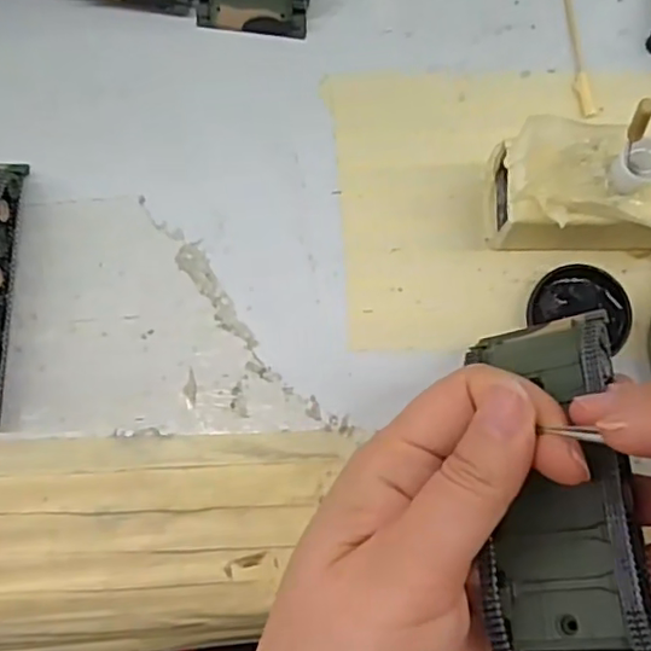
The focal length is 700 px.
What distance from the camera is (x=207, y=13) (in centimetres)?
27.7

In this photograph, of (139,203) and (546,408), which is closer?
(546,408)

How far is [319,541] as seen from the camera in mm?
184

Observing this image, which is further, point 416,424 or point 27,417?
point 27,417

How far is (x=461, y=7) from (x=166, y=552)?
0.232 metres

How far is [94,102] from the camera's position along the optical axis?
0.280 m

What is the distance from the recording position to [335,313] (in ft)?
0.843

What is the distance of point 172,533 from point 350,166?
0.482 feet

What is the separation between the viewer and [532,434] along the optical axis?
0.176 metres

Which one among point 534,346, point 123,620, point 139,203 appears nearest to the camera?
point 534,346

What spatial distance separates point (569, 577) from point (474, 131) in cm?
16.4

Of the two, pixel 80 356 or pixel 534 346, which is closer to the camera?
pixel 534 346

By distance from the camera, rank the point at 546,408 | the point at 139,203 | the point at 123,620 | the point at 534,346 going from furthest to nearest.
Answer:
the point at 139,203 → the point at 123,620 → the point at 534,346 → the point at 546,408

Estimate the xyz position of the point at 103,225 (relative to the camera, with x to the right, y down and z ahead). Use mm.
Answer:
(-83, -37, 267)

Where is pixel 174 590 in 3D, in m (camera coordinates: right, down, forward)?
(-0.050, 0.089, 0.238)

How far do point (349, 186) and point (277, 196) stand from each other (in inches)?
1.08

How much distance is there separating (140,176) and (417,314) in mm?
117

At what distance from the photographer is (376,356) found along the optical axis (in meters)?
0.253

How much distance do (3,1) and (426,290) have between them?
0.204 metres

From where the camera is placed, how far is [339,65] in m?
0.273

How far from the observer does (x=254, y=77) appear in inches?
10.79

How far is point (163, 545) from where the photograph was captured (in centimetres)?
23.9

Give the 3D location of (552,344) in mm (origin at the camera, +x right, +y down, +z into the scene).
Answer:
(71, 6, 213)
